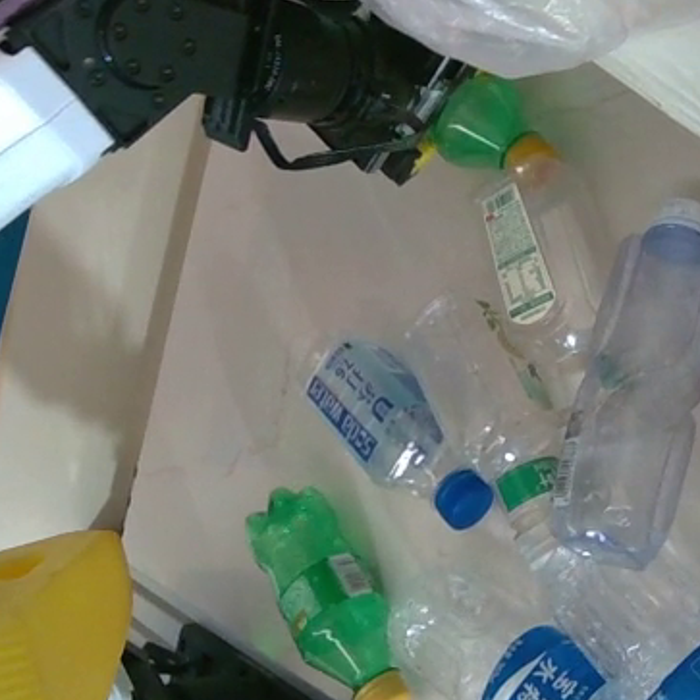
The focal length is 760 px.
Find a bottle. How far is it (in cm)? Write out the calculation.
Pixel: (334, 604)
Edge pixels: (289, 627), (376, 585)
Size in the image = √((376 − 289)² + (627 − 585)²) = 97 px
Real size ≈ 5.9 cm
Distance from the camera = focal length × real size ÷ size in the image = 760 × 5.9 ÷ 97 = 46.2 cm
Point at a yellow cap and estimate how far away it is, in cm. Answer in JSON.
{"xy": [384, 697], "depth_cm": 44.2}
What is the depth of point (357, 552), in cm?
52.4
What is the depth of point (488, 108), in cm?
43.8
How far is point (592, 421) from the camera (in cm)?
33.8
